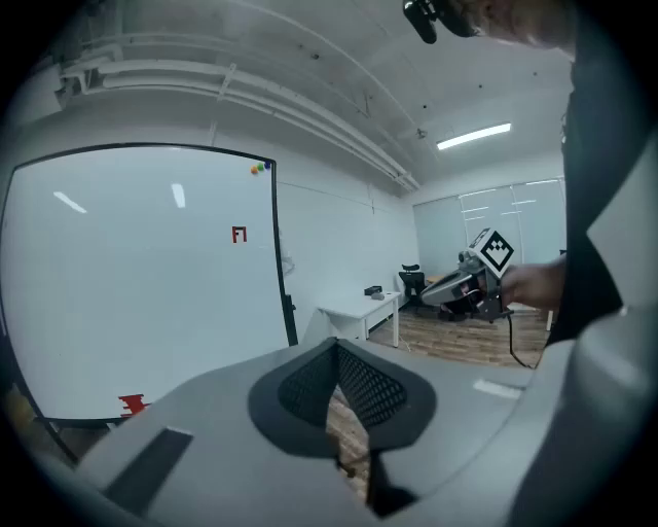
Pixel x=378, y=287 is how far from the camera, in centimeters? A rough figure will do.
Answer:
210 cm
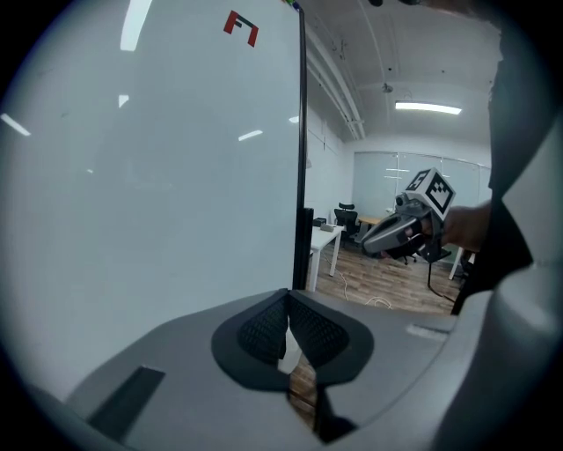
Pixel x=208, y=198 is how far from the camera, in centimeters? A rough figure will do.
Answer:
10 cm
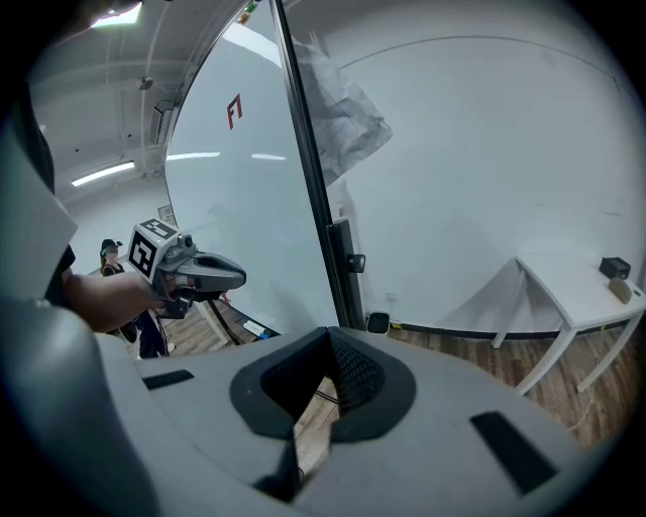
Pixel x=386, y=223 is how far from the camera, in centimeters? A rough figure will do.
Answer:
100 cm
